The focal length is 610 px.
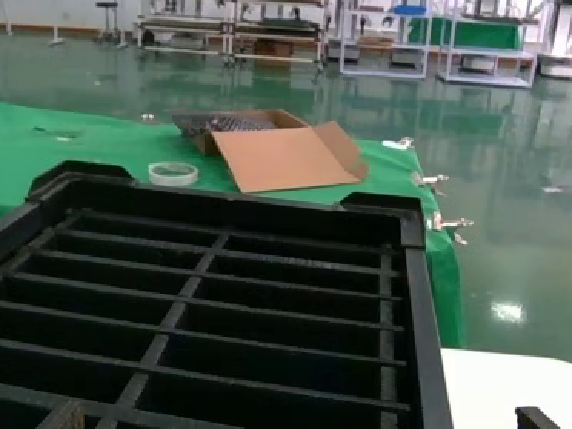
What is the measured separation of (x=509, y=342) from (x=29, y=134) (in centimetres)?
167.6

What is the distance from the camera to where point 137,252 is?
49.7 cm

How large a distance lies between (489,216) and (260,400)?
295.4 cm

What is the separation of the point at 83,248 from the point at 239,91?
4596mm

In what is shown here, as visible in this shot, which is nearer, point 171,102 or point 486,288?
point 486,288

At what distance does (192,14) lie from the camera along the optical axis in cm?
609.5

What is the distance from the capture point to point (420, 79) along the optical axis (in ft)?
19.934

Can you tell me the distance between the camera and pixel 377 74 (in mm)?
5926

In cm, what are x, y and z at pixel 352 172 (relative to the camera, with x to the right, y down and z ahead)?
(11.9, -7.6, 108.7)

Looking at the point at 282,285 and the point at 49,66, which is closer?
the point at 282,285

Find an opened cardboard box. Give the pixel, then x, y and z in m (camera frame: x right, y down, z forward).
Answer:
(280, 156), at (-0.011, -0.107, 1.090)

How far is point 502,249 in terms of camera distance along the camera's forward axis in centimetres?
276.3

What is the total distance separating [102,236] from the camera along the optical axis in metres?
0.504

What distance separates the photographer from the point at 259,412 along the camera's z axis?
349 millimetres

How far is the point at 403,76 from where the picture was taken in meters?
6.030

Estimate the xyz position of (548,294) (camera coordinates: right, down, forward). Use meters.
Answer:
(1.029, 0.310, 2.439)

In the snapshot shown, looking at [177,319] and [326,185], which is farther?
[326,185]

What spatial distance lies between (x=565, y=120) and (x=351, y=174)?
4539 mm

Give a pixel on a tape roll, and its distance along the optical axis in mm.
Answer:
(172, 174), 1074 mm
